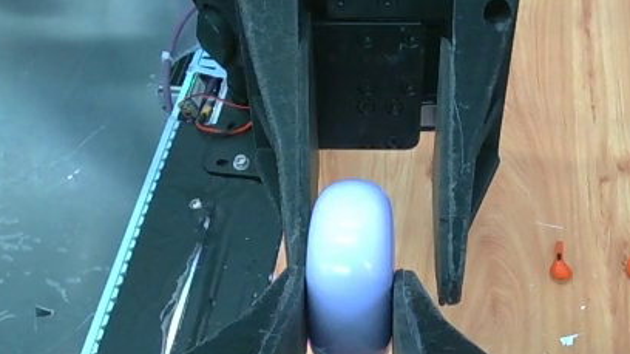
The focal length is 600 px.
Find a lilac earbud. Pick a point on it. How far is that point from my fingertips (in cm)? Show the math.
Where the fingertips would meet: at (350, 285), depth: about 14.9 cm
Lilac earbud: at (352, 226), depth: about 13.5 cm
Forward = object depth - fingertip depth = 13.5 - 14.9 = -1.4 cm
Right of the fingertips: about 0.1 cm
Down from the fingertips: about -1.5 cm
Total distance = sqrt(forward^2 + right^2 + down^2) = sqrt((-1.4)^2 + 0.1^2 + (-1.5)^2) = 2.1 cm
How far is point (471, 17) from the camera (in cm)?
16.5
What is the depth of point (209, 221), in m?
0.492
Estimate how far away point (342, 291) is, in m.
0.131
